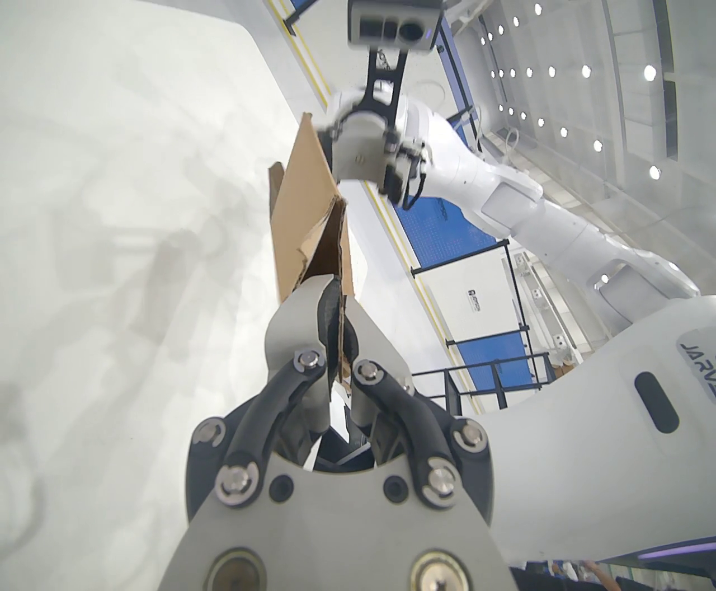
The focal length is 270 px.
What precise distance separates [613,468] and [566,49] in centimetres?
630.3

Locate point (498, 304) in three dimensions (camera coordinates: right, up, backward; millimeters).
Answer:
(2002, -57, -3390)

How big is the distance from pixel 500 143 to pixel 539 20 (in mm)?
2063

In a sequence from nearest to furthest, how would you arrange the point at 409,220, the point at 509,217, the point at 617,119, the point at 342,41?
the point at 509,217 → the point at 342,41 → the point at 409,220 → the point at 617,119

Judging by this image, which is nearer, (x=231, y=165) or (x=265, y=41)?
(x=231, y=165)

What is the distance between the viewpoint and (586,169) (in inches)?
177.95

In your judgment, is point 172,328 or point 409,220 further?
point 409,220

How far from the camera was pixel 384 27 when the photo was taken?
179 millimetres

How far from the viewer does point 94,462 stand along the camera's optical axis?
6.89 inches

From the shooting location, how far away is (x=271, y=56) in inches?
74.38

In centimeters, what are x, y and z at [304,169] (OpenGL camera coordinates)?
(-1.9, 6.6, -13.3)

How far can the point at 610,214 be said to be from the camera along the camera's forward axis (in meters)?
4.258

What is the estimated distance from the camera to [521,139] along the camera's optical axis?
5.384m

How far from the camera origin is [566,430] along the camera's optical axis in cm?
31.4

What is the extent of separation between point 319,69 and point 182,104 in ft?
9.442

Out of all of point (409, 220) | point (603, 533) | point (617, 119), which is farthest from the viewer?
point (617, 119)

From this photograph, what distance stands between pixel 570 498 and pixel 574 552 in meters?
0.087

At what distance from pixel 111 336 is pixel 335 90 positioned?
10.160 ft

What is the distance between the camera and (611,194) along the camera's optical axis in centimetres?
420.7

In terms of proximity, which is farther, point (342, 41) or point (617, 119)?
point (617, 119)

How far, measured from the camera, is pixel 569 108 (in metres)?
4.262

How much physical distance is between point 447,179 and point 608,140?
19.193ft

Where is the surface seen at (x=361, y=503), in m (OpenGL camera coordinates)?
(0.004, -0.043, -0.055)
